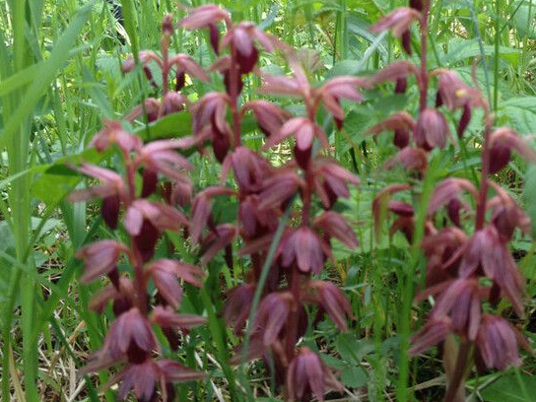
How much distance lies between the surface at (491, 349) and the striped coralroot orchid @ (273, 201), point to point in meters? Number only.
0.138
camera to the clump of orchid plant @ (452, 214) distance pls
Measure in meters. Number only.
0.679
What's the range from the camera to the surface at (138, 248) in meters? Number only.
0.655
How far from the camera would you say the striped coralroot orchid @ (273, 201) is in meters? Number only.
0.650
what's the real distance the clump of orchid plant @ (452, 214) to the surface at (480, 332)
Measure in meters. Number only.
0.067
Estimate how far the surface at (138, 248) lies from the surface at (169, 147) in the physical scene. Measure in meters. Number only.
0.056
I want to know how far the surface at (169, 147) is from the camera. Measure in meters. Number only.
0.655
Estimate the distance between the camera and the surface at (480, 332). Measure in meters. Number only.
0.657
